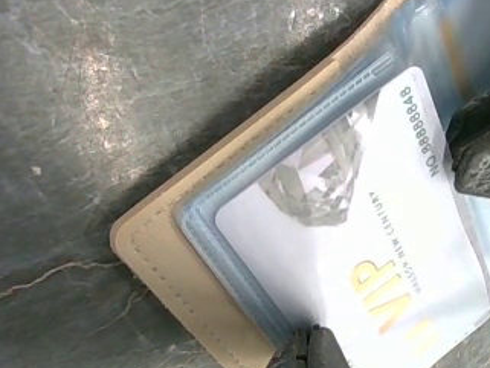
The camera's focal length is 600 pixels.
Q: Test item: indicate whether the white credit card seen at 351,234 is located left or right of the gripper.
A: The answer is right.
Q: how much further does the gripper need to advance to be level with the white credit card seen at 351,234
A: About 14 mm, forward only.
